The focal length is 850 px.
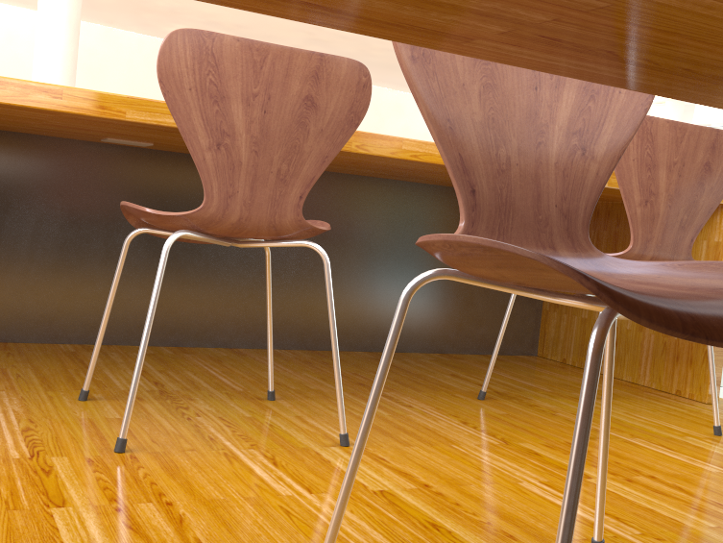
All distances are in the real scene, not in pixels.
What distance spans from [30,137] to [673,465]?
68.0 inches

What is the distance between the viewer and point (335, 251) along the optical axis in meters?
2.65

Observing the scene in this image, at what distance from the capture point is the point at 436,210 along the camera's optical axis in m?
2.81

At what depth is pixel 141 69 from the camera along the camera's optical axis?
34.5 ft

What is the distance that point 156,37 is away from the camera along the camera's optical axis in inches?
415

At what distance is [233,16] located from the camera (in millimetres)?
9327

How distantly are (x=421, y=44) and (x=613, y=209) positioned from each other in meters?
2.21

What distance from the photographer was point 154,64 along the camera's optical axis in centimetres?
1058

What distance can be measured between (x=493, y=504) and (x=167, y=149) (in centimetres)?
142

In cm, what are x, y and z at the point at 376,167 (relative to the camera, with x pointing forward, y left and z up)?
(225, -4, 27)

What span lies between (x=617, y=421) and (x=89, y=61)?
9.51 m

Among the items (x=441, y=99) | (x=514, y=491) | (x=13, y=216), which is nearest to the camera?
(x=441, y=99)

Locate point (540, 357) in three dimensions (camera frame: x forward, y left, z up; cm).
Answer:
(305, -63, -30)

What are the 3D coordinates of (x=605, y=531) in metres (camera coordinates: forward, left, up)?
(1.24, -0.35, -0.37)

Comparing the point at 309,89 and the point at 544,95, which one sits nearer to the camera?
the point at 544,95

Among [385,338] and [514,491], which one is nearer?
[514,491]

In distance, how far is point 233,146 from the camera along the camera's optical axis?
1424mm

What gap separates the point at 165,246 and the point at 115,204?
1002mm

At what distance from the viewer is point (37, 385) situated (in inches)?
69.6

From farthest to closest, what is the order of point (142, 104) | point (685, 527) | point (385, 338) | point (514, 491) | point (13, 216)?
point (385, 338)
point (13, 216)
point (142, 104)
point (514, 491)
point (685, 527)

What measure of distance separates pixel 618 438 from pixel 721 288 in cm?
103

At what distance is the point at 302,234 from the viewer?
1.55 metres

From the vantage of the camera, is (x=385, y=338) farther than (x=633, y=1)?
Yes
